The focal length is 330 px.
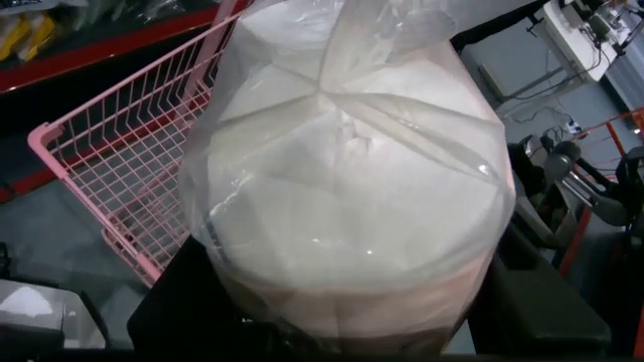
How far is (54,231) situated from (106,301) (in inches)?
10.10

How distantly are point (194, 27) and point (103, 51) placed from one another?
237mm

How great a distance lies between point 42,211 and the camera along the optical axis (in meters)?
0.975

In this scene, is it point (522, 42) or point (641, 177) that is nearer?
point (641, 177)

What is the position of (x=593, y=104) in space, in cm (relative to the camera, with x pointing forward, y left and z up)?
(268.1, -224.9, 65.6)

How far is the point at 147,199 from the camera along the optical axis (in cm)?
114.1

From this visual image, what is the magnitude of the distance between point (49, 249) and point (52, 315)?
259 millimetres

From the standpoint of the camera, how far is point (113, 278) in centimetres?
102.1

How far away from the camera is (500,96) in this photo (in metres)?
2.112

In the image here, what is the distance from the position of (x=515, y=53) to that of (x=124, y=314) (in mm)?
2788

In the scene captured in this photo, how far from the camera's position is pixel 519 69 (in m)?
2.347

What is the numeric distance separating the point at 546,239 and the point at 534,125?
0.963 meters

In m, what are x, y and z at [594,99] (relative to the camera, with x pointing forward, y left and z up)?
(2.703, -2.275, 0.703)

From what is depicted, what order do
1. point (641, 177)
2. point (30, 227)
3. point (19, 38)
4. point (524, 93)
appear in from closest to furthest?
point (19, 38)
point (30, 227)
point (641, 177)
point (524, 93)

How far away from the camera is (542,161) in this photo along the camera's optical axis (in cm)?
167.9

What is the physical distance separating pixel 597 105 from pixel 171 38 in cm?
328.2

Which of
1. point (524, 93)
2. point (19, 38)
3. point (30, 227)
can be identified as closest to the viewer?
point (19, 38)

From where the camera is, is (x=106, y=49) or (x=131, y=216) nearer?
(x=106, y=49)

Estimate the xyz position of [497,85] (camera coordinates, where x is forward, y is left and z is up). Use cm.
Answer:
(210.3, -114.5, 62.8)

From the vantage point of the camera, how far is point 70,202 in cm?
101.6

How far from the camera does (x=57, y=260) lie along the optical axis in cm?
96.6

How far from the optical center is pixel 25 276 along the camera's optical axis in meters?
0.922

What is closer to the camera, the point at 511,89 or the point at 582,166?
the point at 582,166
